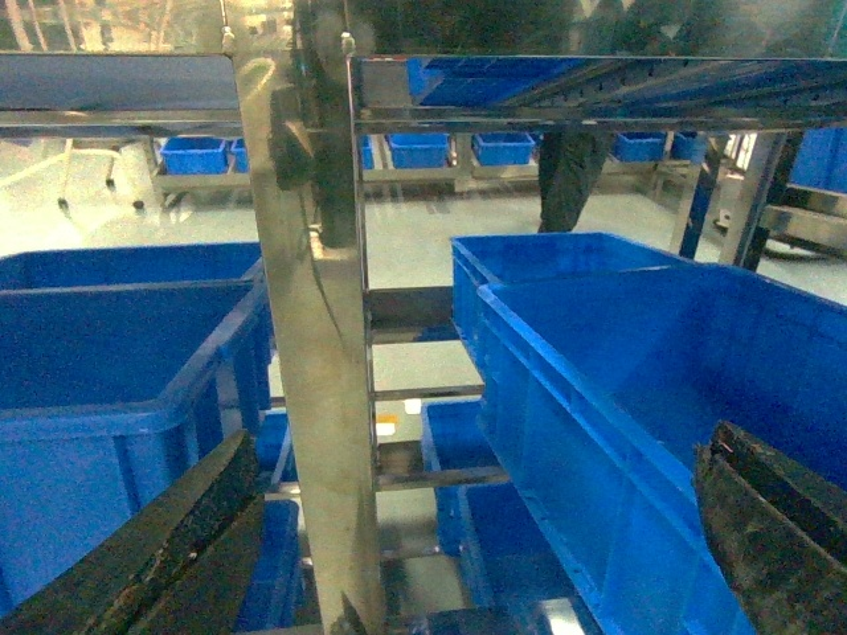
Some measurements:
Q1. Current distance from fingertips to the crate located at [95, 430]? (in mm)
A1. ~312 mm

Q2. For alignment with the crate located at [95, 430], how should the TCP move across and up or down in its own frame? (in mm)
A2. 214 mm to the left and 147 mm down

